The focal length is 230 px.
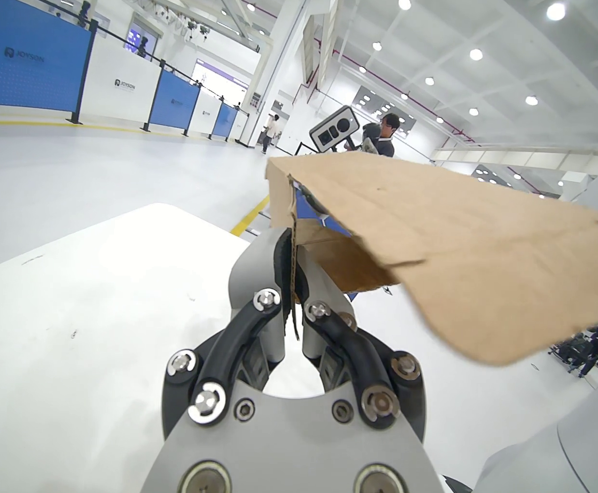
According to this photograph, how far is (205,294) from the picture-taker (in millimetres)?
406

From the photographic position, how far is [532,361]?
3.338 metres

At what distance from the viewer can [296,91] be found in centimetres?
678.2

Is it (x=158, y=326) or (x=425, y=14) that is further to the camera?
(x=425, y=14)

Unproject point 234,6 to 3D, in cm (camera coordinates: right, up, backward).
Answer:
(-141.2, 530.1, -476.6)

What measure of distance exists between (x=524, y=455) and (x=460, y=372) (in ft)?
8.154

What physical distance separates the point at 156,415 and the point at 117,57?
13.209 feet

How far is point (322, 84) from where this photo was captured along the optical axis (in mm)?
6792

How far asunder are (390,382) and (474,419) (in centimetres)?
245.7

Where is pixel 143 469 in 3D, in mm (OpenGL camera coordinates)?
(-138, -197, -180)

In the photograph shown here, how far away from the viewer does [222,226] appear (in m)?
2.273

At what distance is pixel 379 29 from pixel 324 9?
1.408m

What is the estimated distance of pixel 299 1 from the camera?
490.4 centimetres

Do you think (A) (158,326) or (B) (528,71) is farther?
(B) (528,71)

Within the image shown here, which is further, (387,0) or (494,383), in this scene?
(387,0)

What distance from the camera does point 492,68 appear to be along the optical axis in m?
4.735

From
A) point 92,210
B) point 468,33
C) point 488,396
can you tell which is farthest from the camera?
point 468,33

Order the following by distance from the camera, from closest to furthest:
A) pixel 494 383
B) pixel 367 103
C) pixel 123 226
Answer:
pixel 123 226, pixel 494 383, pixel 367 103

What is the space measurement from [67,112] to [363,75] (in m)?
7.299

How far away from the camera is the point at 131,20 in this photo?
453.1 centimetres

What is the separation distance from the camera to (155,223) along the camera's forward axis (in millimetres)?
514

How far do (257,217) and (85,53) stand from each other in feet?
8.454

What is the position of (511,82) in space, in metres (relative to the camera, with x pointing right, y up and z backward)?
(4.694, 3.614, -4.788)
